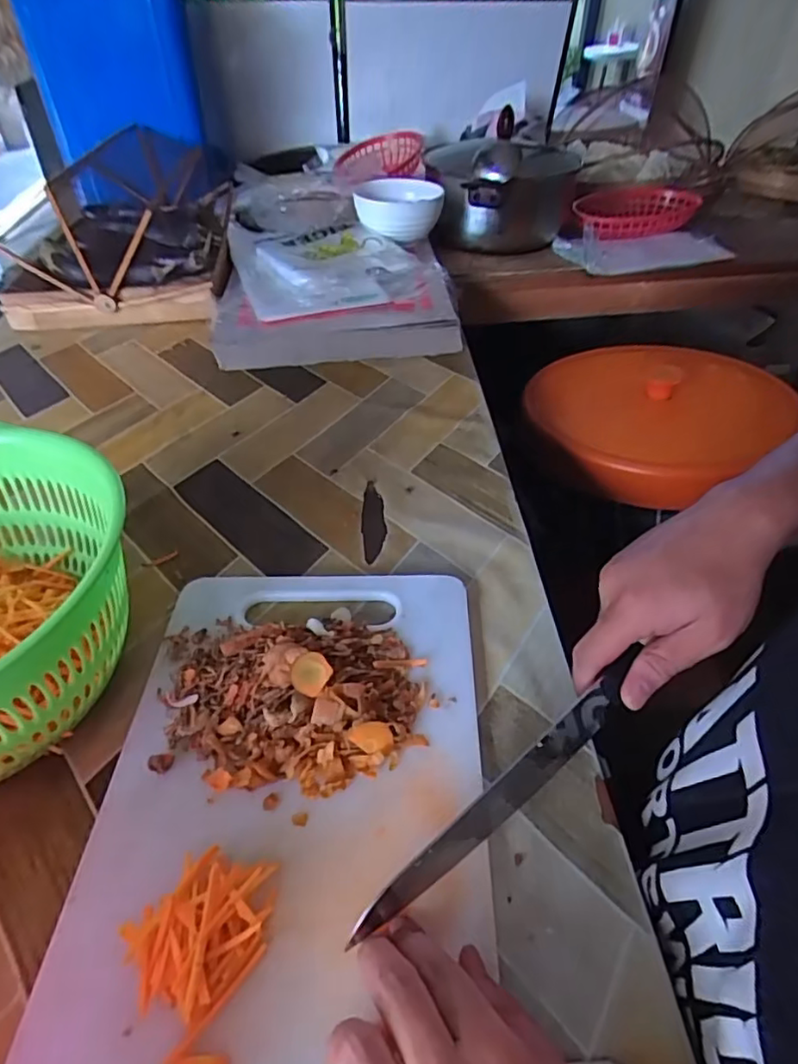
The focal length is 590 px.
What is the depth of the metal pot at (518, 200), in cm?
89.5
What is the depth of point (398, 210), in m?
0.829
